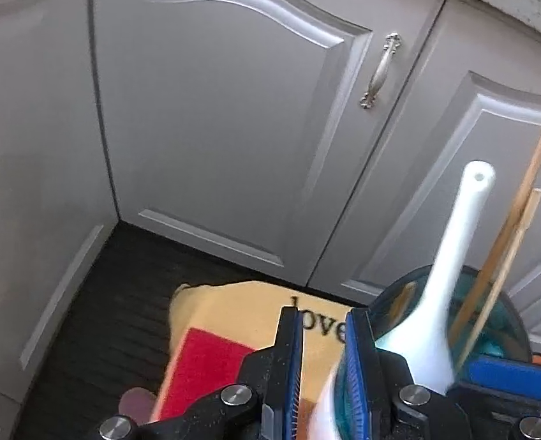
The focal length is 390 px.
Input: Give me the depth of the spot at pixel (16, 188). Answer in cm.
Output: Around 47.4 centimeters.
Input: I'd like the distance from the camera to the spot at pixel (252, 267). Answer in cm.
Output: 83.7 centimeters from the camera.
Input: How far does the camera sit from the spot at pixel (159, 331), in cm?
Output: Depth: 76.2 centimeters.
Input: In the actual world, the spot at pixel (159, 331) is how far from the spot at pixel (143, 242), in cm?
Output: Around 22.0 centimeters, point to point.
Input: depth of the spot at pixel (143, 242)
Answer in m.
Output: The depth is 0.881 meters.
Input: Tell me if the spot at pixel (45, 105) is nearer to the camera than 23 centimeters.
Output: No.
